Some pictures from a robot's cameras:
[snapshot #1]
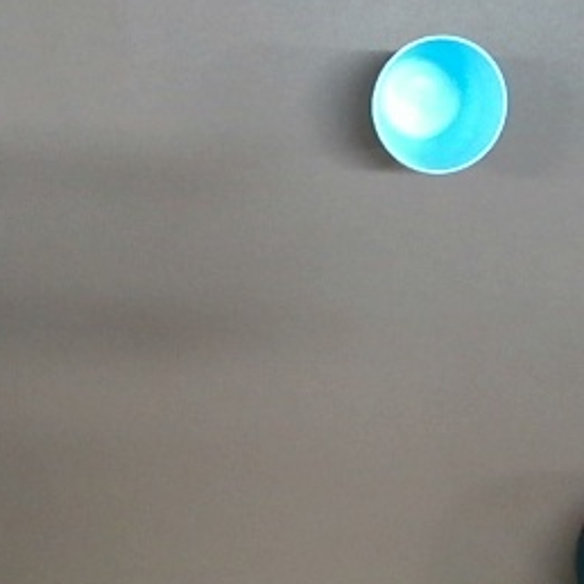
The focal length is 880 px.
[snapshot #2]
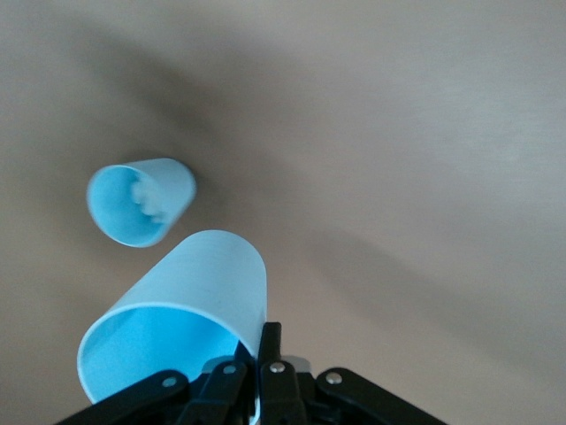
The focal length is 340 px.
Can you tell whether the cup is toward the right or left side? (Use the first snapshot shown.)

Right.

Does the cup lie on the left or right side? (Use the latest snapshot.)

Left.

